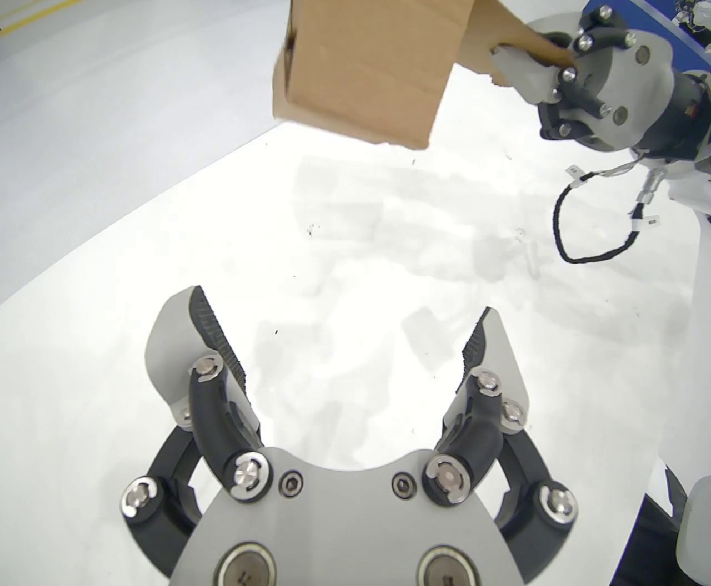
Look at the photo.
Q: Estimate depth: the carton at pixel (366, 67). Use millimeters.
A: It's about 113 mm away.
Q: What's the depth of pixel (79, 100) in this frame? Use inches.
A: That's 43.7 in.
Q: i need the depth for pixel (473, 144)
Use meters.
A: About 0.377 m from the camera.
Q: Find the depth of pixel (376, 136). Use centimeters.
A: Close to 13.2 cm.
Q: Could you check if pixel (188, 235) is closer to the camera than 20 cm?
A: No
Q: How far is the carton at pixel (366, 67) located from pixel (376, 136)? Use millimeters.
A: About 29 mm, straight-line.
